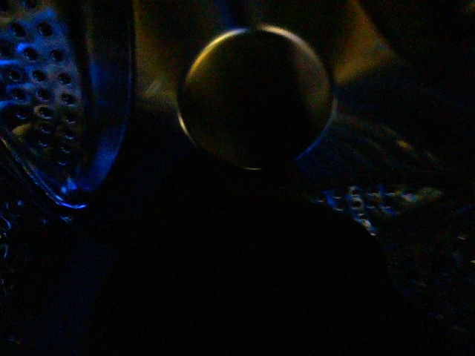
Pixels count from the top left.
[request] how far is the round smooth hub located at (274, 119) in front of gripper along the direction its pointing
In cm, please. Format: JSON
[reply] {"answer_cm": 15.1}
[request] The round smooth hub located at (274, 119) sits on which side of the fingers, left or right? Format: JSON
[reply] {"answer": "right"}
